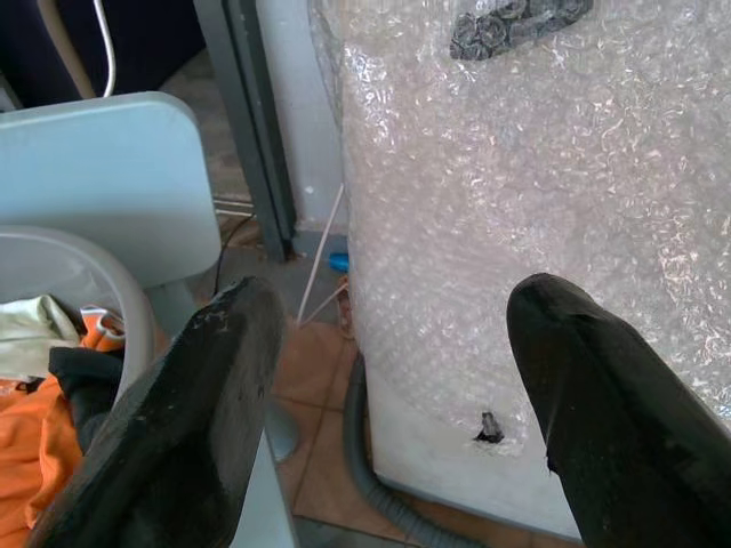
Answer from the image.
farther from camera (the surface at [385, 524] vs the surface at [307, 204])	surface at [307, 204]
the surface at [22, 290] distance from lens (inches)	15.7
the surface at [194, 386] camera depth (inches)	2.5
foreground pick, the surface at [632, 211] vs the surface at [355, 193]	surface at [632, 211]
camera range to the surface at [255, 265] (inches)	42.6
